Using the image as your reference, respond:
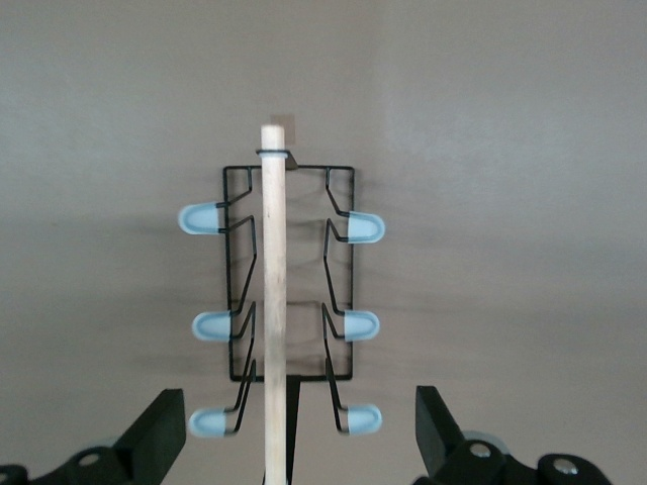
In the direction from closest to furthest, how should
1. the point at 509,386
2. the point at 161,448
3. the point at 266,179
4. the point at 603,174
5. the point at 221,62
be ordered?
the point at 161,448 < the point at 266,179 < the point at 221,62 < the point at 603,174 < the point at 509,386

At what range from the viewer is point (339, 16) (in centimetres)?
37.7

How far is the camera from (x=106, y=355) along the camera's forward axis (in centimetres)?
41.8

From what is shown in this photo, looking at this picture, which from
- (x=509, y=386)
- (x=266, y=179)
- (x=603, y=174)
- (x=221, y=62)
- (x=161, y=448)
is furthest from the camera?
(x=509, y=386)

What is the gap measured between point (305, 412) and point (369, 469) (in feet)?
0.33

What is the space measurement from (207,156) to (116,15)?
0.15m

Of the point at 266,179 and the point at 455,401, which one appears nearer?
the point at 266,179

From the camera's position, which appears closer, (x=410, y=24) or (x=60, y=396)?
(x=410, y=24)

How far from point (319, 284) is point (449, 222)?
150 millimetres

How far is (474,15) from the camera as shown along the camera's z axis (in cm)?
38.0

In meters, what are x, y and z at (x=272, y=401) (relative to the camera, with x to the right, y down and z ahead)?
(-0.034, 0.096, 0.243)

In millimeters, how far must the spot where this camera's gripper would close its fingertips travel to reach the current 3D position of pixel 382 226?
132

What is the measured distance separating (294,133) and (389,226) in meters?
0.14

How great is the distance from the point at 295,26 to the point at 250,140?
11.8 cm

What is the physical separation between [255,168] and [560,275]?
0.34 meters

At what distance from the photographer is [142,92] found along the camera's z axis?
382mm

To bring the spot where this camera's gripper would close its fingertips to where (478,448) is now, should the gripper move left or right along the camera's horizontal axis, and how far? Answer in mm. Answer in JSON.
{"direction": "right", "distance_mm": 51}

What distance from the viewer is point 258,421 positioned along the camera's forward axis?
1.423 feet

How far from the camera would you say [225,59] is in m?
0.38

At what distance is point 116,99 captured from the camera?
382mm

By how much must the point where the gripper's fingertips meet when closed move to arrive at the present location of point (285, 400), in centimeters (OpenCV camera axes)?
(-1.6, 3.5, 8.2)

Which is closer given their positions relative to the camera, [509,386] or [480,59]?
[480,59]

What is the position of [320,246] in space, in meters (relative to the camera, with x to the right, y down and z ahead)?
(-0.006, -0.001, 0.408)

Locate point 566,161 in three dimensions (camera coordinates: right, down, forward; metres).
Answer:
(0.249, -0.089, 0.403)

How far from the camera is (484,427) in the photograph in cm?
44.2

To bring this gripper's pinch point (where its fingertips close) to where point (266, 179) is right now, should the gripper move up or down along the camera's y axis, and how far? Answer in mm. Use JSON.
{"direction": "up", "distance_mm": 101}

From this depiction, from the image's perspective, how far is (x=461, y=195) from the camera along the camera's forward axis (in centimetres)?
40.5
